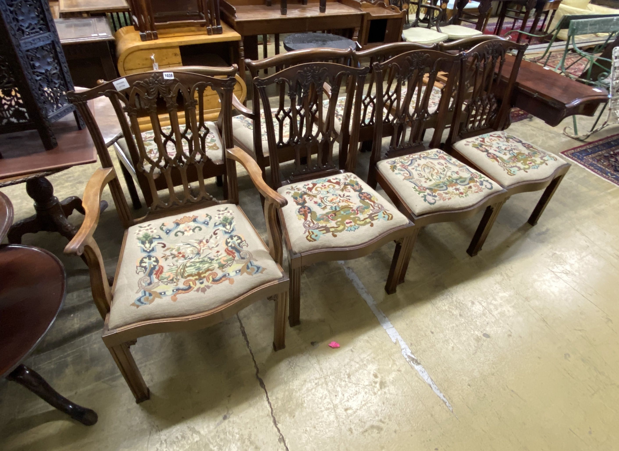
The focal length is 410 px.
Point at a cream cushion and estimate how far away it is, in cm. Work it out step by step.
Pixel: (189, 264)
Edges: (113, 293), (260, 239)
Apparent size = √((260 − 113)² + (293 − 239)²) = 157 px
Actual size ≈ 50.9 cm
Distance = focal length × actual size / apparent size = 410 × 50.9 / 157 = 132.9 cm
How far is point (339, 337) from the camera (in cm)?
167.0
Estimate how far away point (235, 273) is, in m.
1.318
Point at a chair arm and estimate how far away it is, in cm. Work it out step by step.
Pixel: (89, 243)
Edges: (95, 171), (101, 317)
Apparent size = √((101 − 95)² + (317 − 171)²) = 146 px
Actual size ≈ 42.9 cm
Distance = focal length × actual size / apparent size = 410 × 42.9 / 146 = 120.5 cm
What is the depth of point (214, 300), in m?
1.258
